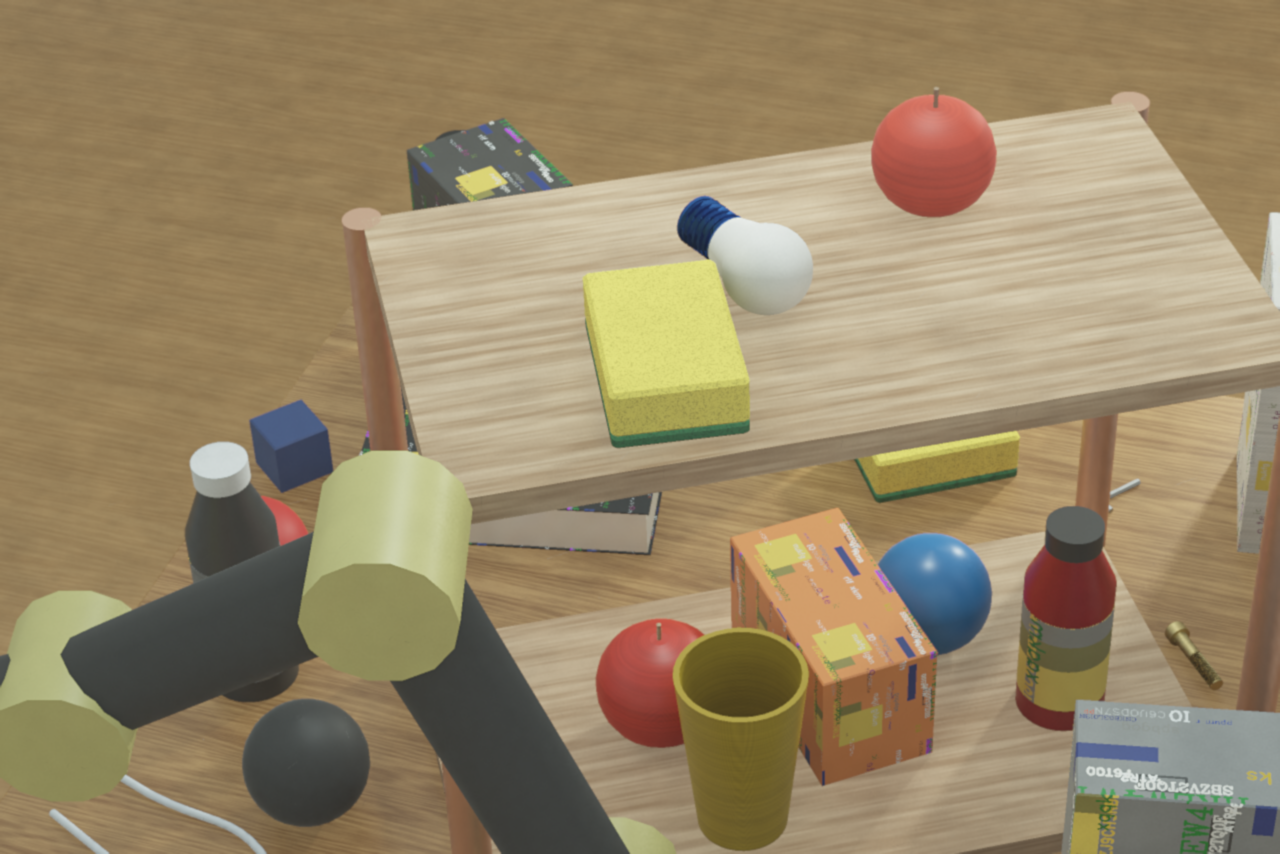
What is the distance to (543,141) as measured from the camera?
3.417 meters

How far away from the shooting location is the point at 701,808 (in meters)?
1.346

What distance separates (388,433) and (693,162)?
2.029m

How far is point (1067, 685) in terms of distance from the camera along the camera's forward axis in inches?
54.75

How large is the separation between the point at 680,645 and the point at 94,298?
193.6 centimetres

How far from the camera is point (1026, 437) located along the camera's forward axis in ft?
5.348

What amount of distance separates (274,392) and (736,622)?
163.6cm

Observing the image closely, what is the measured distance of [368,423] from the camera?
1.378 m

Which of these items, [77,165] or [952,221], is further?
[77,165]

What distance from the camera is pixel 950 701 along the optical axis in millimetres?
1432

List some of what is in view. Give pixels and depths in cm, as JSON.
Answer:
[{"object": "box", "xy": [839, 642], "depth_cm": 136.4}, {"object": "bolt", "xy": [1192, 653], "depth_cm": 146.3}]

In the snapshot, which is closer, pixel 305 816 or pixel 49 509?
pixel 305 816

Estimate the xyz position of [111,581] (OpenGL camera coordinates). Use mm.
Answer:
(-554, -162, -2776)

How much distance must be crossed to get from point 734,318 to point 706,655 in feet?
0.641

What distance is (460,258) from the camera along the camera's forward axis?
1274mm

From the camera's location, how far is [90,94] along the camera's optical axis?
3.547 meters

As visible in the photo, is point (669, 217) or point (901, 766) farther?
point (901, 766)

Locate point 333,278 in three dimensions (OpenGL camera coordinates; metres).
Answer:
(-0.369, 0.179, -3.193)
